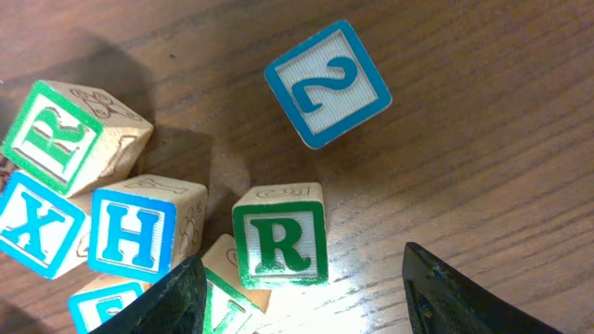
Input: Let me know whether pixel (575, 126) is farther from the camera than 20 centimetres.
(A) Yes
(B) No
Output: (B)
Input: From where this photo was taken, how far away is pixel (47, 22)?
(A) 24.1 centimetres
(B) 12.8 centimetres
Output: (B)
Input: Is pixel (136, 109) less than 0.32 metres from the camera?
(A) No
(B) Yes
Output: (B)
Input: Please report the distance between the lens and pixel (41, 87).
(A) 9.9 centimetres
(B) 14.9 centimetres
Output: (A)
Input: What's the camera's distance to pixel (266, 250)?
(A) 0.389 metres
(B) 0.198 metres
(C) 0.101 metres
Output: (C)
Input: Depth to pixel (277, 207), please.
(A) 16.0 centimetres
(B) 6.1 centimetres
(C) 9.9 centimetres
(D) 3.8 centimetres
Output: (C)
